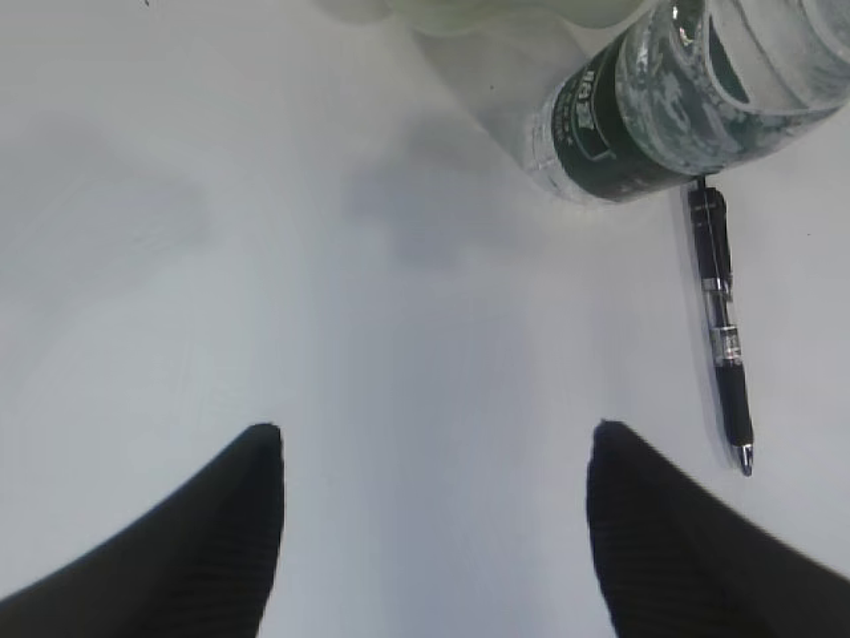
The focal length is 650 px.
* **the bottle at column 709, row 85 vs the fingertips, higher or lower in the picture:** higher
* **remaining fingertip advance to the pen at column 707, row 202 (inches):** 8
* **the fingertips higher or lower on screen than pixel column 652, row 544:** higher
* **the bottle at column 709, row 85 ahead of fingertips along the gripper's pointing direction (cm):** 9
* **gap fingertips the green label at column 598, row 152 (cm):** 16
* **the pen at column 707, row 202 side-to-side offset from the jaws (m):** right: 0.13
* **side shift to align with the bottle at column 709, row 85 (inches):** right: 3
